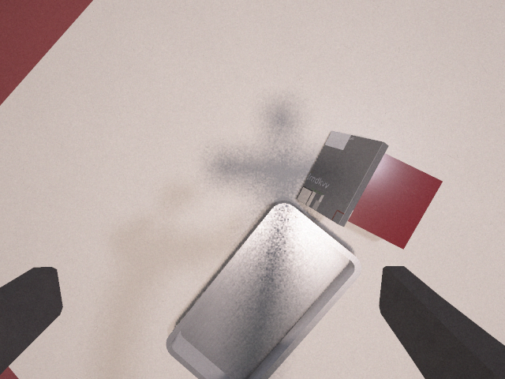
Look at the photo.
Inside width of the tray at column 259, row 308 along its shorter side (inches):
4.7
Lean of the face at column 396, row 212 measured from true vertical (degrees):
90
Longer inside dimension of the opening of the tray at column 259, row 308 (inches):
9.5
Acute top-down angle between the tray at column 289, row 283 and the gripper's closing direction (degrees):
51
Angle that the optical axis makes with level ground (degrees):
83
